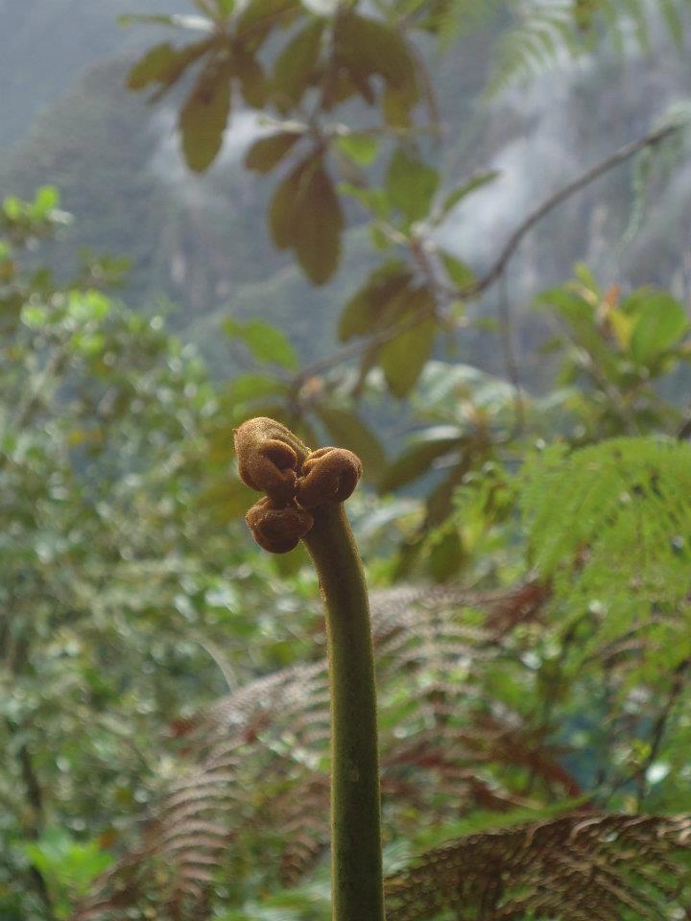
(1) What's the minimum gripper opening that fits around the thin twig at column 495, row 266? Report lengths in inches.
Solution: Something like 0.3 inches.
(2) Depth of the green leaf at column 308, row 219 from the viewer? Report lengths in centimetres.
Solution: It's 95.7 centimetres away.
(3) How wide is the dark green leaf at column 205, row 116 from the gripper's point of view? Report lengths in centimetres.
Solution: Looks like 3.0 centimetres.
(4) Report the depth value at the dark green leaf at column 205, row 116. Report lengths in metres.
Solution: The camera is 0.890 metres from the dark green leaf at column 205, row 116.
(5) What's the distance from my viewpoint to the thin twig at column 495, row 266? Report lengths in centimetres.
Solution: I'd estimate 83.8 centimetres.
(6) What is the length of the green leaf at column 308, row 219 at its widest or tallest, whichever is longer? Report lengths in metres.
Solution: 0.084 metres.
